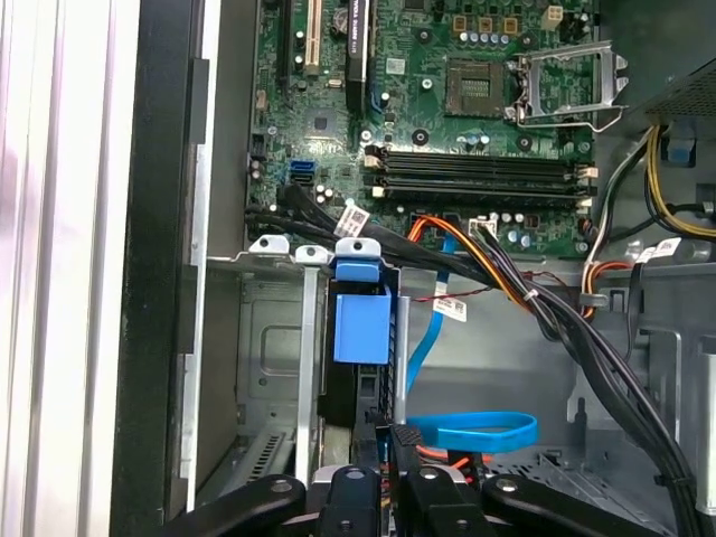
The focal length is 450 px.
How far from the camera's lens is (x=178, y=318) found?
0.156 metres

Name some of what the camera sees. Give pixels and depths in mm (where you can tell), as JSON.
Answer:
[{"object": "disk", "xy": [360, 336], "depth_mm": 169}, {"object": "bright blue cable", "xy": [476, 431]}]

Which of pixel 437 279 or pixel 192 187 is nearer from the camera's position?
pixel 192 187

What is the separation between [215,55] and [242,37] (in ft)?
0.438

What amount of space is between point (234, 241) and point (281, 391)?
11.8 centimetres

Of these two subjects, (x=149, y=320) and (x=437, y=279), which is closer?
(x=149, y=320)

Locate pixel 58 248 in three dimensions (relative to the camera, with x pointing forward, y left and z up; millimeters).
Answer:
(327, 222, 20)

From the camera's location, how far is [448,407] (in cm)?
32.7

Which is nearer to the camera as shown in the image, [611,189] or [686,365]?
[686,365]

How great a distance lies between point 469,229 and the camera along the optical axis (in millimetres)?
293

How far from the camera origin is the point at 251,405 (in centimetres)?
31.8

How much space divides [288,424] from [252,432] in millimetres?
26

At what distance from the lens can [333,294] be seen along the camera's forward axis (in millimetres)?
173

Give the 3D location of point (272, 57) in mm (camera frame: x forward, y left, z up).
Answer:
(315, 60, 156)

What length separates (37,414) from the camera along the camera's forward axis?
1.055 feet

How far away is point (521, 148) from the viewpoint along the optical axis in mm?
315

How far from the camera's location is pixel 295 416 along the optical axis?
0.319 metres

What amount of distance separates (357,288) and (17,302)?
0.294m
